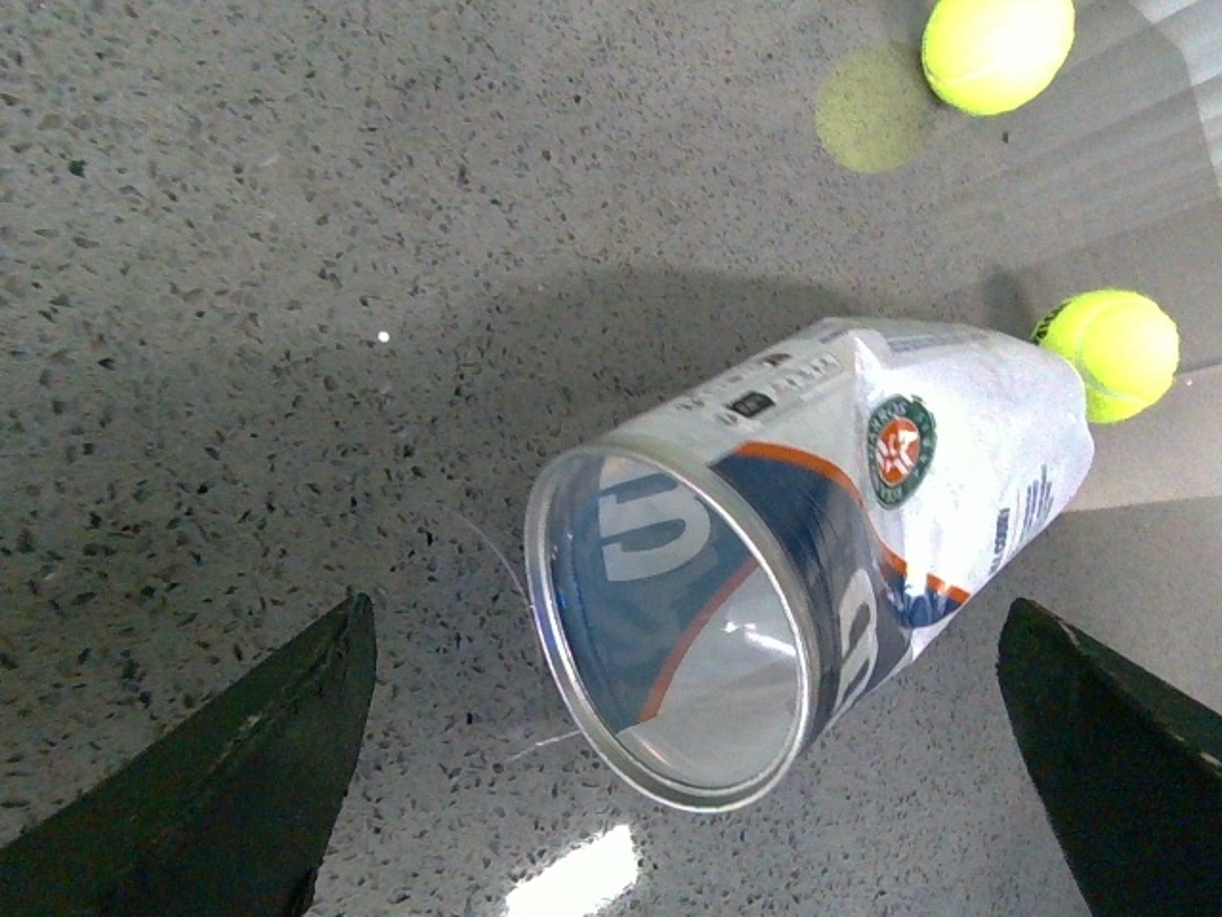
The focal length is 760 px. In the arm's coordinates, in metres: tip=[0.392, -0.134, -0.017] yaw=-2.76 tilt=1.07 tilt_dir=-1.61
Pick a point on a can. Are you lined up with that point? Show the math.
Can: pixel (760, 545)
Spot straight below the gripper: (429, 685)
Offset right in the picture ~ 0.024 m
Offset up in the picture ~ 0.017 m
Picture right, in the arm's axes = (cos(yaw), sin(yaw)) = (cos(-2.76), sin(-2.76)) = (-0.928, -0.372)
Picture up, in the arm's axes = (-sin(yaw), cos(yaw)) = (0.372, -0.928)
Move = offset right * picture right + offset up * picture up = 0.024 * (-0.928, -0.372) + 0.017 * (0.372, -0.928) = (-0.016, -0.025) m
Goal = tip + move = (0.392, -0.134) + (-0.016, -0.025) = (0.376, -0.159) m
Distance to move = sqrt((-0.016)**2 + (-0.025)**2) = 0.030 m
Lined up (within 0.02 m)? 0.030 >= 0.02, so no
